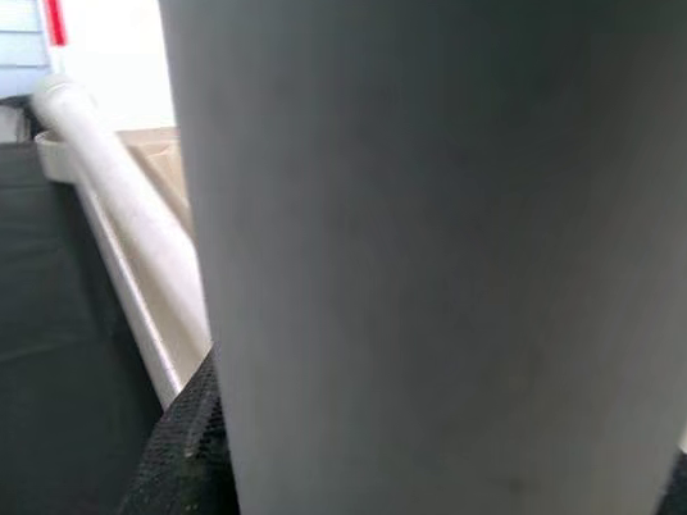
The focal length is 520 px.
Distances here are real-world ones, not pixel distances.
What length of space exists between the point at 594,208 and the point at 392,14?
25 mm

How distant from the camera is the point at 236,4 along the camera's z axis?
1.90 inches

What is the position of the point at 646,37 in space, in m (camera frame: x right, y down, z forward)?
(0.026, -0.019, 0.044)

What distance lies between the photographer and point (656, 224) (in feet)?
0.16

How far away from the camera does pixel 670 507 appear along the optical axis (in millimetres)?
64

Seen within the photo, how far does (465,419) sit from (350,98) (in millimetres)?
34

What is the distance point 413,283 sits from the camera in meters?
0.05

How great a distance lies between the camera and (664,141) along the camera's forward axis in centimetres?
4.7

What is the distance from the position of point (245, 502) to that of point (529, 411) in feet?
0.11

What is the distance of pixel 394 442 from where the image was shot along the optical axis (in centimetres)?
5.6

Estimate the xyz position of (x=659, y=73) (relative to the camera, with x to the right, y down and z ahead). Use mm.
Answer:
(27, -16, 45)

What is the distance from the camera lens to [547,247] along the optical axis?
4.8 centimetres

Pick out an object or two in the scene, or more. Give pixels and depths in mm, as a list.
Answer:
- leg [447,245]: 49 mm

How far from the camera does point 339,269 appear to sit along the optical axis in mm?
52
